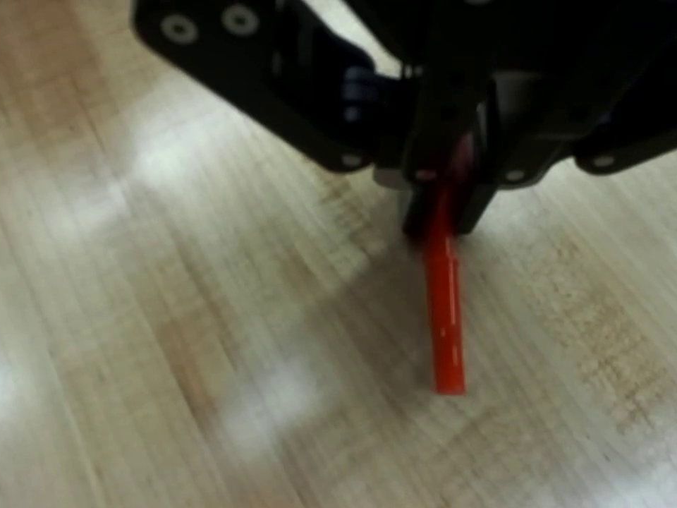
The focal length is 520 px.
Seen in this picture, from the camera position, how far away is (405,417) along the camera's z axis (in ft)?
0.45

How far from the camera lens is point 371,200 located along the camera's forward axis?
15.8cm

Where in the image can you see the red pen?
(446, 317)

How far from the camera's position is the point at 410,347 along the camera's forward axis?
144 millimetres

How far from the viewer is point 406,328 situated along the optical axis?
0.15 metres

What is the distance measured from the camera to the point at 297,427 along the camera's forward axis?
5.41 inches
